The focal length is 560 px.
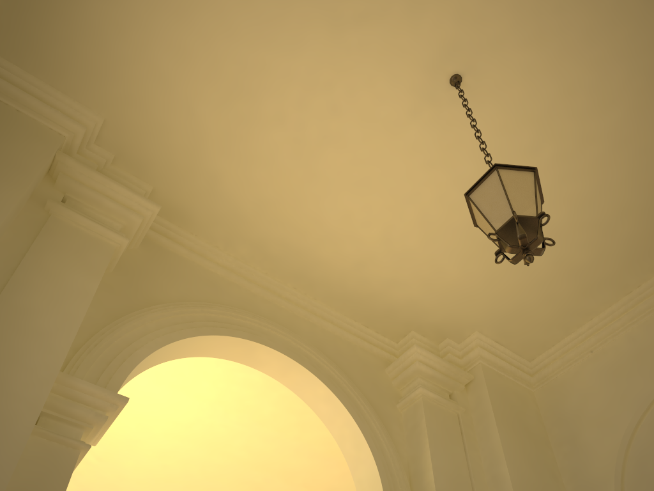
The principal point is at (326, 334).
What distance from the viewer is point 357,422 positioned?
19.1 feet

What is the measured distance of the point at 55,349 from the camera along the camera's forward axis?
3932 millimetres

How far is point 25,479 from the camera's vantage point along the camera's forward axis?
3.55 meters

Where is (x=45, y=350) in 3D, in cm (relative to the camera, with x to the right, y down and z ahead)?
(-195, 11, 388)

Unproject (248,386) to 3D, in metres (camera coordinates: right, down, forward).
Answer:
(-1.11, 0.73, 7.87)

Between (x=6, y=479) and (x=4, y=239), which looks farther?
(x=4, y=239)

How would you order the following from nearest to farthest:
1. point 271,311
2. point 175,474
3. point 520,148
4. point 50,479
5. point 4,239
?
point 50,479
point 4,239
point 520,148
point 271,311
point 175,474

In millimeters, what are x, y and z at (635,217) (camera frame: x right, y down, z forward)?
(3177, -1213, 5767)

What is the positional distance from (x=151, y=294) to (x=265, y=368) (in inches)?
55.2

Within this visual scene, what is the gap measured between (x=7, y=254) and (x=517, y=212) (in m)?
3.62

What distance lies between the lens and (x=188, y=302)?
5420 mm

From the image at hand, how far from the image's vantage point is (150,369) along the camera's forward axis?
7.62 meters

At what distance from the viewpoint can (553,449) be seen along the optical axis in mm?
6708

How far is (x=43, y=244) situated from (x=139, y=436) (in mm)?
4958

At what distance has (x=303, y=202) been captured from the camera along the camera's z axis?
18.6ft

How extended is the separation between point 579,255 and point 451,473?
2752mm

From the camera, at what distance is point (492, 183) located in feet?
10.8

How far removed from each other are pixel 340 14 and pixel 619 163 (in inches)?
117

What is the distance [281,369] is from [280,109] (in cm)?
254

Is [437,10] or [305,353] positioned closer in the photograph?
[437,10]

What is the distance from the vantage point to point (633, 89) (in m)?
4.86

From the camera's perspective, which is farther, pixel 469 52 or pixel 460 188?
pixel 460 188

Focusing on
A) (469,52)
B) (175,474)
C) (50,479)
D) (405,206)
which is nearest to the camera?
(50,479)
